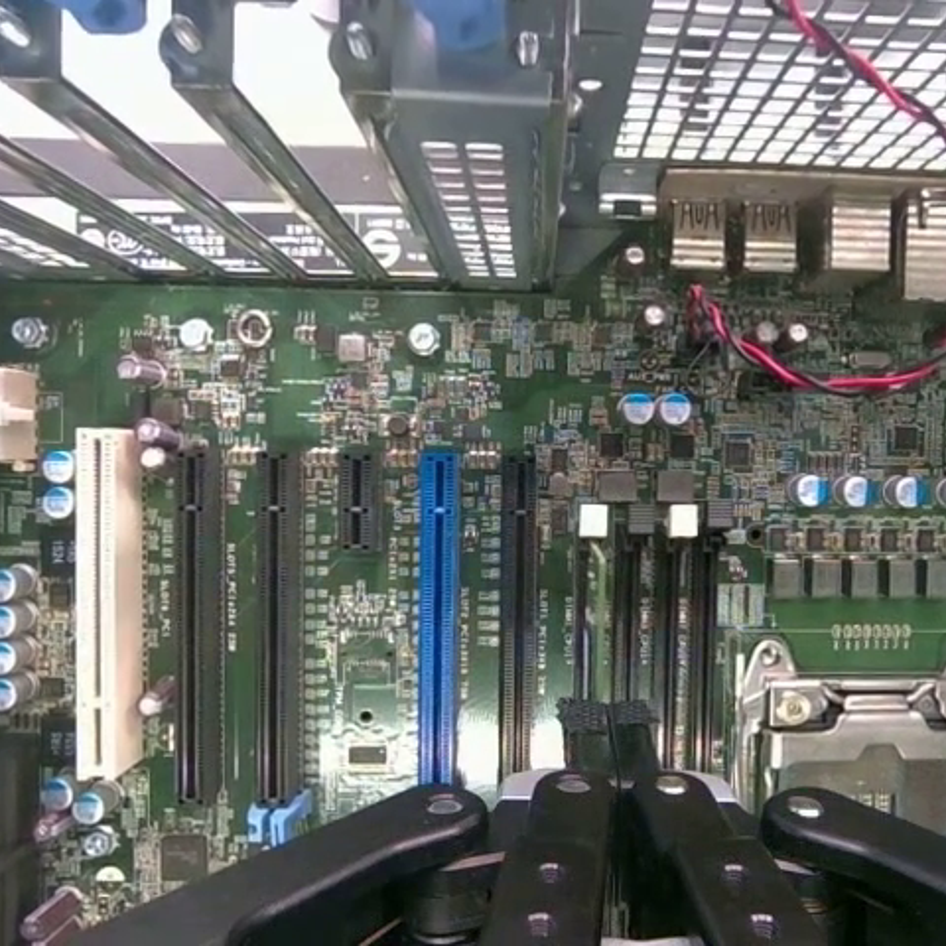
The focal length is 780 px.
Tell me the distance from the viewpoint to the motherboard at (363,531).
approximately 19.4 centimetres
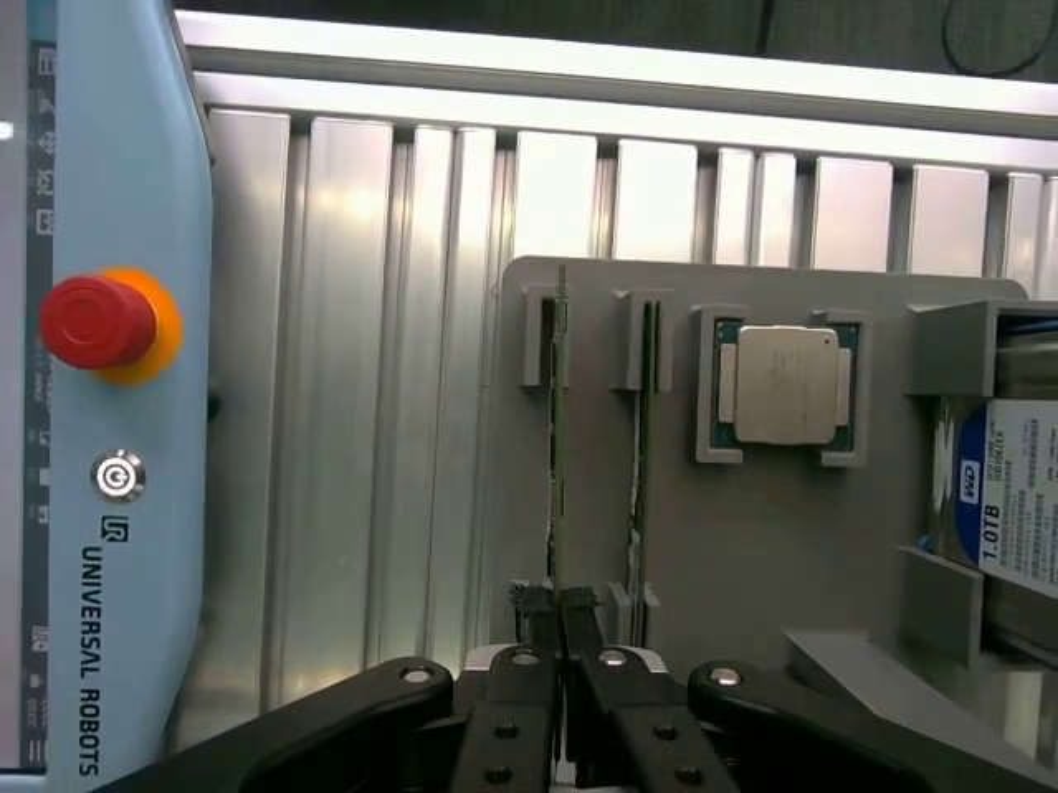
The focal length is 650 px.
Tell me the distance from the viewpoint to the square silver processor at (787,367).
approximately 23.7 centimetres
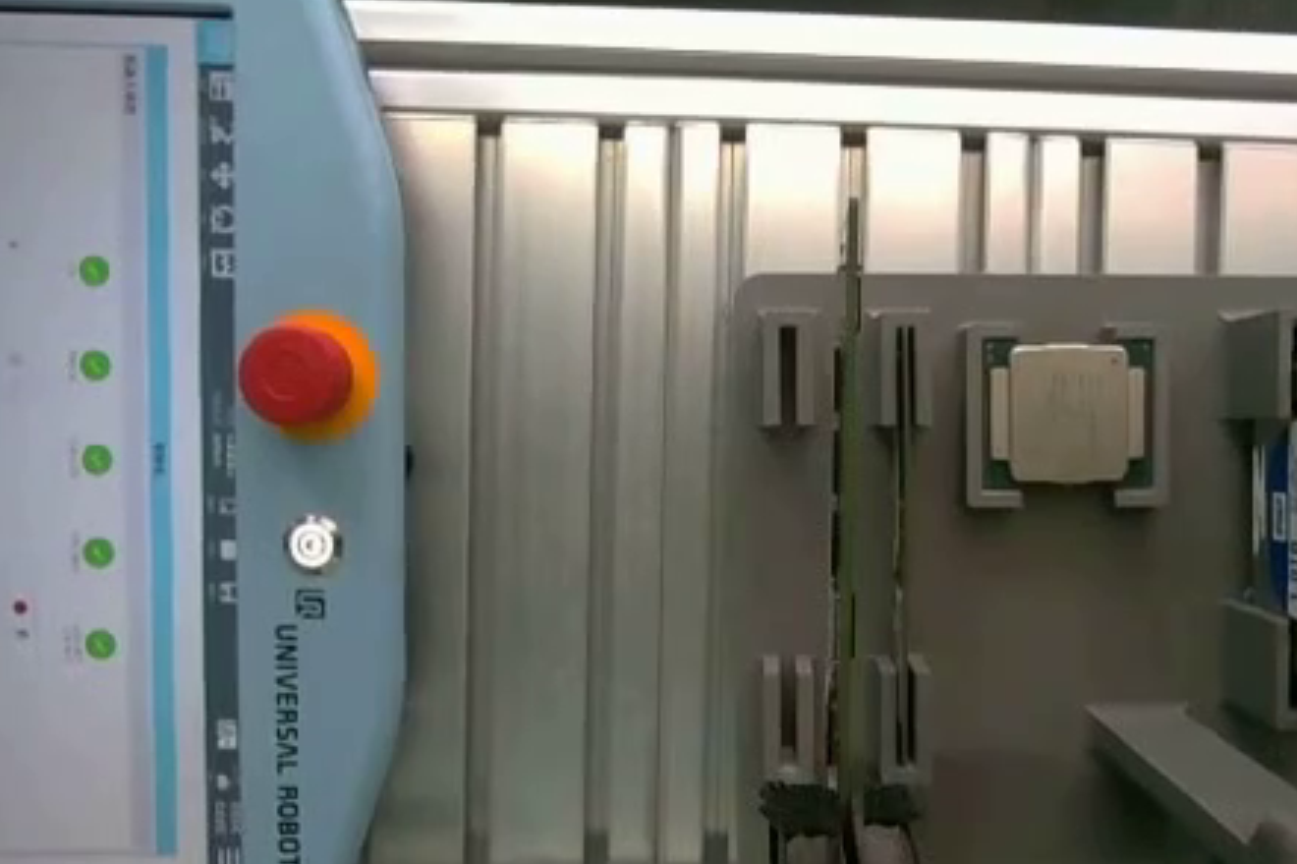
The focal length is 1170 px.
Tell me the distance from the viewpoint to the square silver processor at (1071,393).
approximately 36.6 centimetres
